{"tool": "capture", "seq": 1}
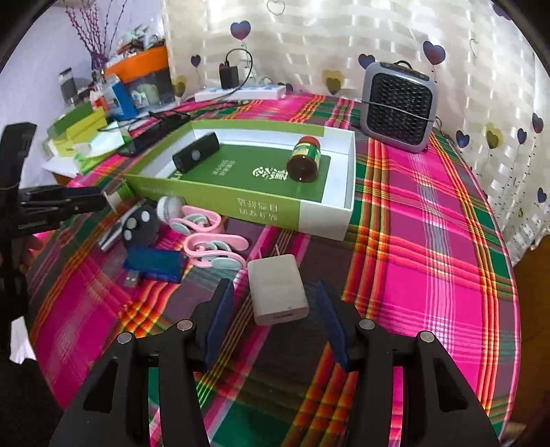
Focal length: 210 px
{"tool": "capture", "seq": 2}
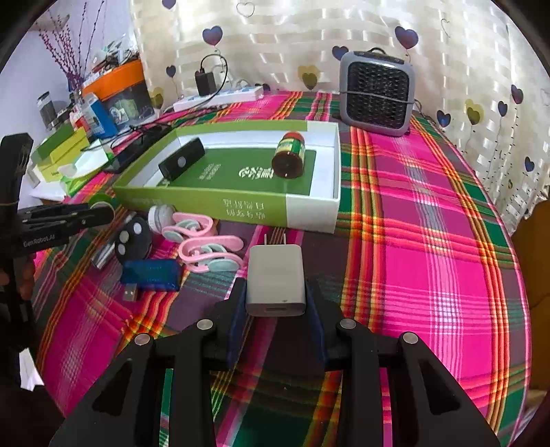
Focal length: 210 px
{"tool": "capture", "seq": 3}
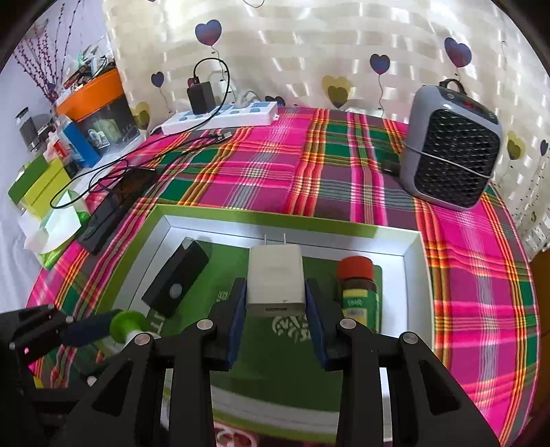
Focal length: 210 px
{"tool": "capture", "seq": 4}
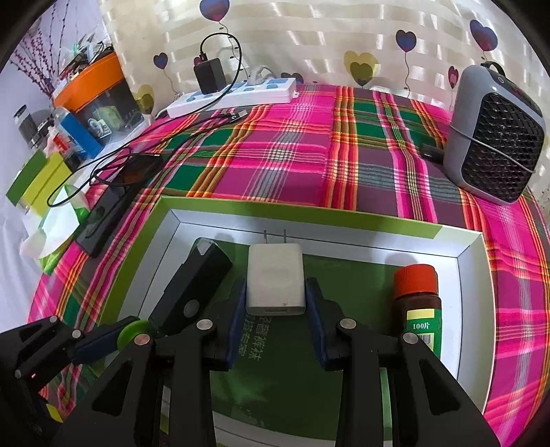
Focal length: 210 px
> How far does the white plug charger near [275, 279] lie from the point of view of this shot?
0.114 metres
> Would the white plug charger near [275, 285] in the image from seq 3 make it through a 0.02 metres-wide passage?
no
